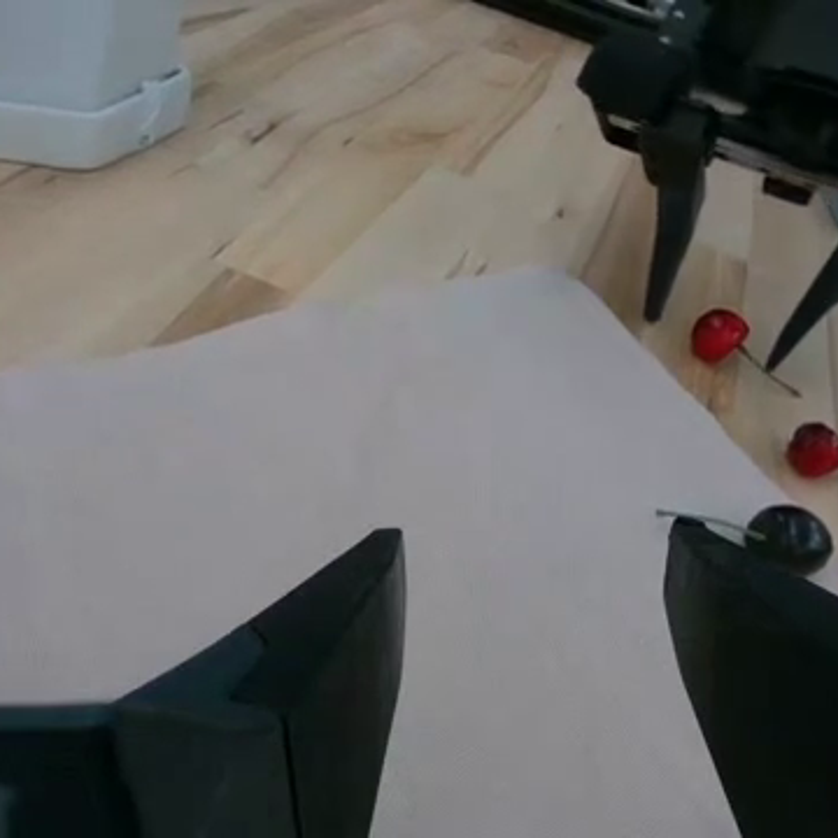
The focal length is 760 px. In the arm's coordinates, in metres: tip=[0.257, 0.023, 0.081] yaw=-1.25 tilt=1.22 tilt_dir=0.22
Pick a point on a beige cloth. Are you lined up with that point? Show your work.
Beige cloth: at (1, 536)
Spot straight below the gripper: (400, 811)
Offset right in the image ≈ -0.108 m
Offset up in the image ≈ 0.056 m
Image right, in the arm's axes = (cos(yaw), sin(yaw)) = (cos(-1.25), sin(-1.25)) = (0.315, -0.949)
Image up, in the arm's axes = (-sin(yaw), cos(yaw)) = (0.949, 0.315)
Move = offset right × image right + offset up × image up = -0.108 × (0.315, -0.949) + 0.056 × (0.949, 0.315) = (0.019, 0.120) m
Target = tip + move = (0.257, 0.023) + (0.019, 0.120) = (0.276, 0.143) m
Length of the move = √(0.019² + 0.120²) = 0.121 m
Lined up (within 0.02 m)? 0.121 ≥ 0.02, so no
